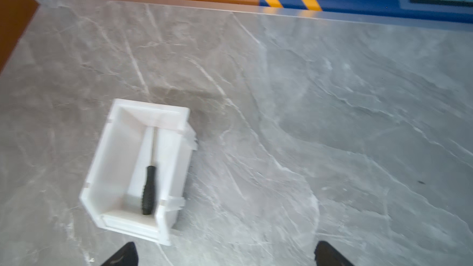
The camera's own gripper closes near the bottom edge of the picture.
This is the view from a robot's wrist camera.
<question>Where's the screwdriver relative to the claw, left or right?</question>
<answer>left</answer>
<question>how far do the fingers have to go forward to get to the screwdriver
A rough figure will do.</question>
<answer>0.18 meters</answer>
